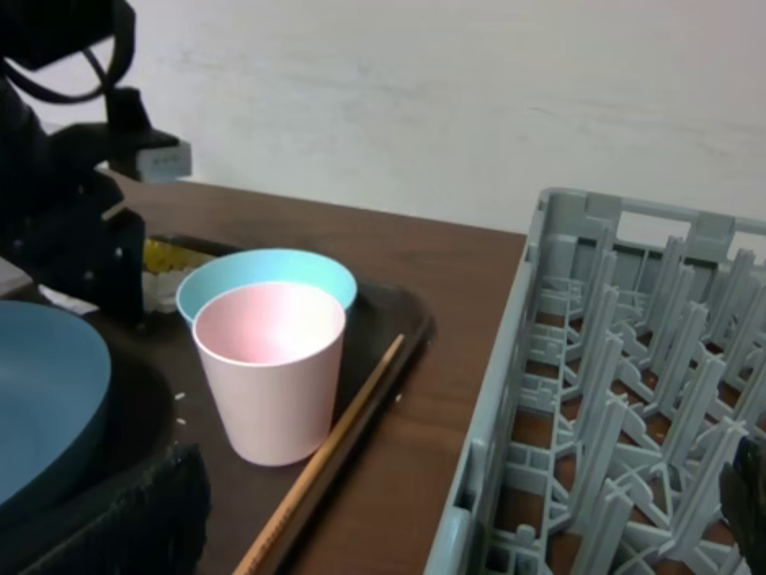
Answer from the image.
Looking at this photo directly, which side of the picture is the cup on, right or left?
1) left 2) right
1
Sorting detections by x ascending, would the cup come before or after an object sitting exactly at the image centre?
1) after 2) before
2
In a list sorted by decreasing x-coordinate, would an object exactly at the image centre come after or before the large dark blue plate near (25,358)?
1) after 2) before
2
